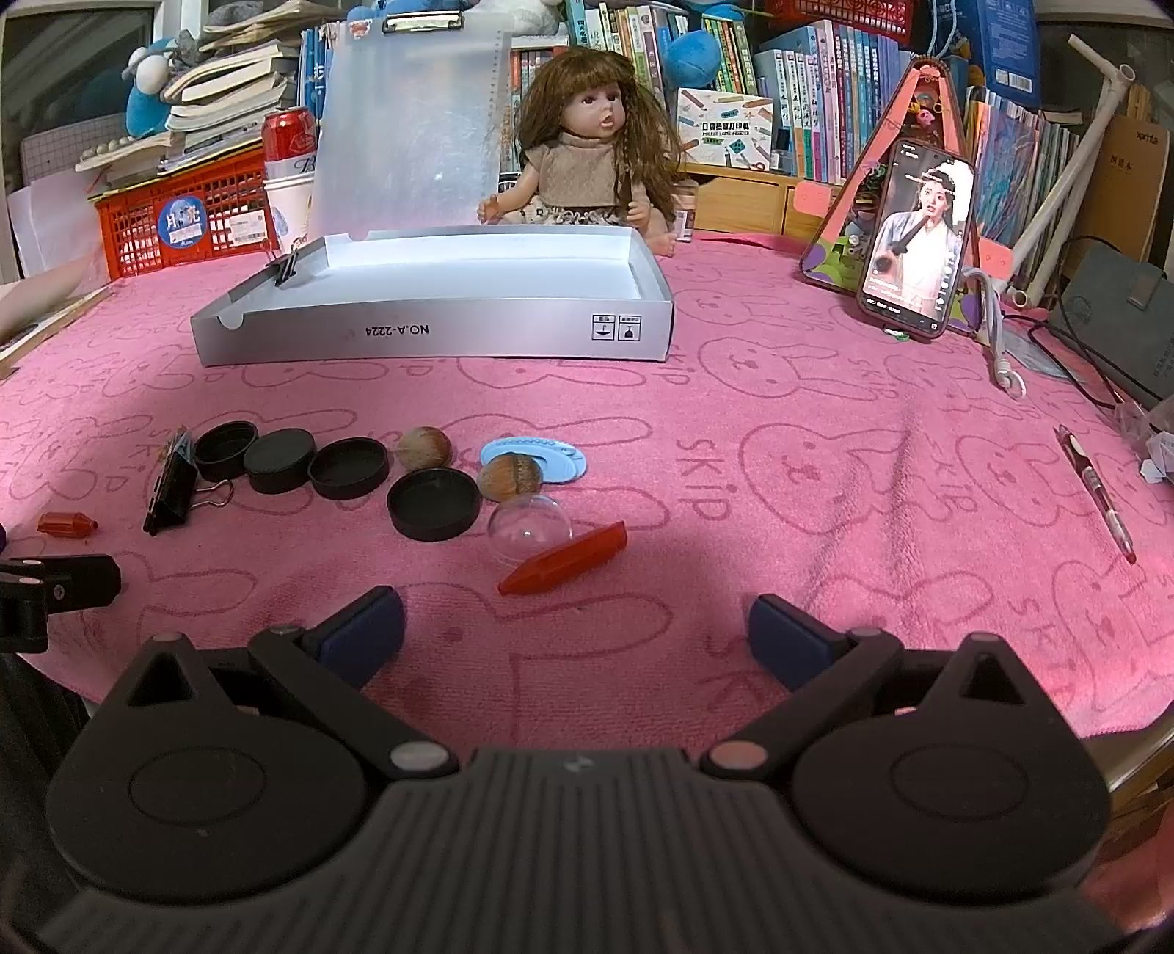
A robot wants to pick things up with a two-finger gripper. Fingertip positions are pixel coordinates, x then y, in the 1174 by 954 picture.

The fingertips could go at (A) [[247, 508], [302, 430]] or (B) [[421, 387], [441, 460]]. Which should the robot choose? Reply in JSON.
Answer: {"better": "A", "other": "misses"}

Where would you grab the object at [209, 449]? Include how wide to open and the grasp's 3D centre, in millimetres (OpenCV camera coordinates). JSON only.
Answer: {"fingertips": [[249, 525], [267, 414]], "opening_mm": 88, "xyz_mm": [-143, -3, 212]}

